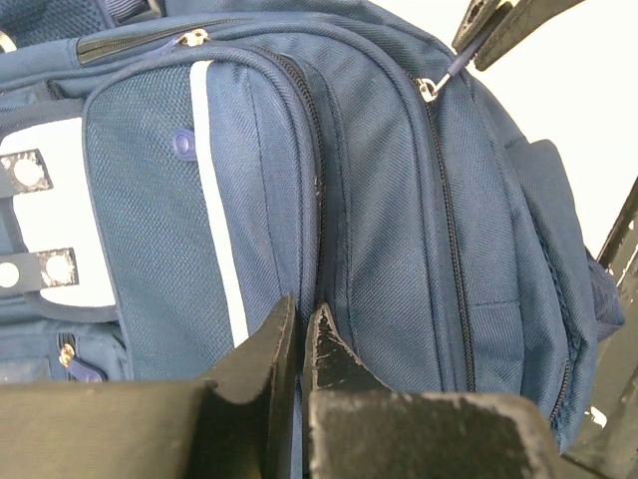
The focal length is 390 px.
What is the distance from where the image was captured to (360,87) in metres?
0.149

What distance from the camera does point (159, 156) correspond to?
146 millimetres

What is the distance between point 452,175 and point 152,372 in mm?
153

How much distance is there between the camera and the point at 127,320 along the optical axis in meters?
0.165

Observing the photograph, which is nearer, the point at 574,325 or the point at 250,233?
the point at 250,233

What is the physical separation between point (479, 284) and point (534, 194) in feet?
0.166

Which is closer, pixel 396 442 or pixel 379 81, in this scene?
pixel 396 442

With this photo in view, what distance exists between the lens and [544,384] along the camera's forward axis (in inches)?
6.13

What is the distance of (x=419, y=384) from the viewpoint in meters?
0.150

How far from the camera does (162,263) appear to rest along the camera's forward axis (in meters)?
0.152

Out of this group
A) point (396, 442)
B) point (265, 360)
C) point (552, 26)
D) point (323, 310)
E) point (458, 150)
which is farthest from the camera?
point (552, 26)

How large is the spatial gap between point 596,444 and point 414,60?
0.844 ft

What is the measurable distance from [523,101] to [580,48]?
43 mm

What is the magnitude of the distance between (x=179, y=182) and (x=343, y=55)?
80mm

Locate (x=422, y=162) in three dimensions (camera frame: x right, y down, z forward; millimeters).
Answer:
(36, -30, 146)

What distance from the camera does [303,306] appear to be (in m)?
0.133

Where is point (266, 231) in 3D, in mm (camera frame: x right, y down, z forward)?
(-22, -4, 144)

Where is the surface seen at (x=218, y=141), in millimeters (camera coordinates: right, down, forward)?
(-40, -38, 144)

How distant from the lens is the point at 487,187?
15.6 centimetres

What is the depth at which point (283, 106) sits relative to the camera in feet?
0.437

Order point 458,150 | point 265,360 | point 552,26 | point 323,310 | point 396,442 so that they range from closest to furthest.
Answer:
point 396,442
point 265,360
point 323,310
point 458,150
point 552,26

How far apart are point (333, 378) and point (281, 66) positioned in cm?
10.8

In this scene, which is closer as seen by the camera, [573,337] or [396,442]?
[396,442]
